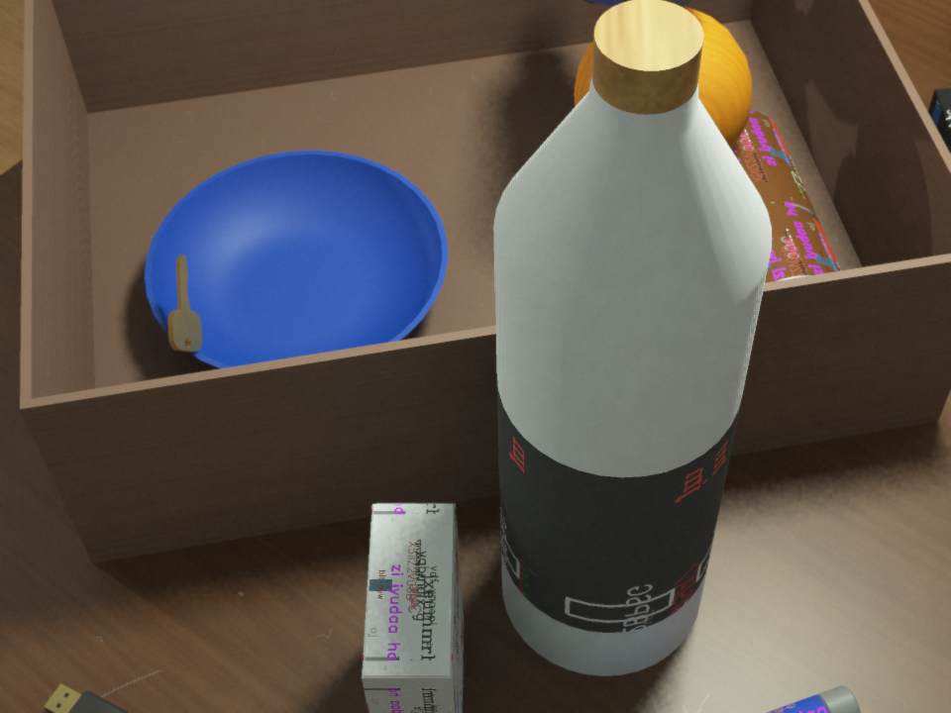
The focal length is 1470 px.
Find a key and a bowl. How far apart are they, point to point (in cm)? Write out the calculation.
Key: pixel (184, 319), depth ≈ 68.5 cm
Bowl: pixel (299, 257), depth ≈ 76.3 cm
Gap in the image plane ≈ 5.6 cm
Depth gap = 76.3 − 68.5 = 7.8 cm
Total distance = √(gap in the image plane² + depth gap²) = √(5.6² + 7.8²) = 9.6 cm
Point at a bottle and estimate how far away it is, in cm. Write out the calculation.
Pixel: (622, 351)
Edges: (497, 340), (753, 335)
Size in pixels = √((753 − 497)² + (340 − 335)²) = 256 px
True size ≈ 8.4 cm
Distance = focal length × true size ÷ size in pixels = 1470 × 8.4 ÷ 256 = 48.2 cm
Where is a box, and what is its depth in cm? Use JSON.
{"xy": [413, 611], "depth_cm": 53.4}
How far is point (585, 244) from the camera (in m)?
0.432
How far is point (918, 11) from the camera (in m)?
0.880
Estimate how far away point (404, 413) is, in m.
0.616
